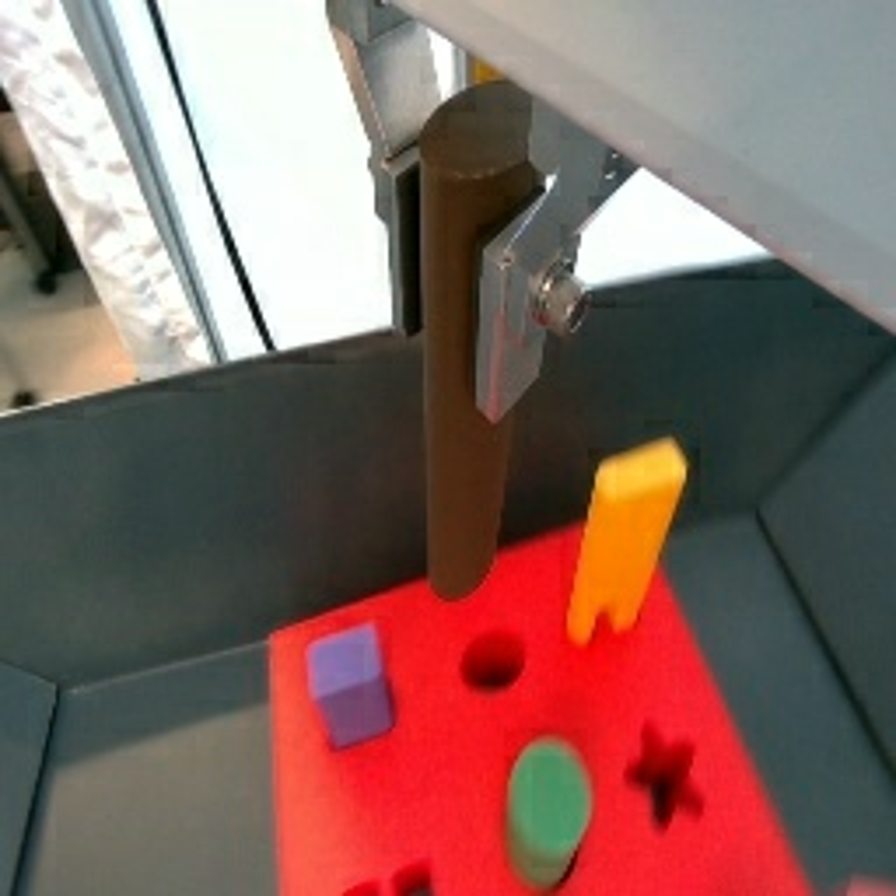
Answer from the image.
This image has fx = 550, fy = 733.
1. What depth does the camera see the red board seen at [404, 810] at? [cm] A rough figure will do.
27 centimeters
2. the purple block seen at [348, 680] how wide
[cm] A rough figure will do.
3 centimeters
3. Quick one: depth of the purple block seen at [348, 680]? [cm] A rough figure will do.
25 centimeters
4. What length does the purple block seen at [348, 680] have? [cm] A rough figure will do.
5 centimeters
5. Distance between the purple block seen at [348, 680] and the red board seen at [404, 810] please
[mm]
62 millimeters
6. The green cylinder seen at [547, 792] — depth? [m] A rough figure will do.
0.22 meters
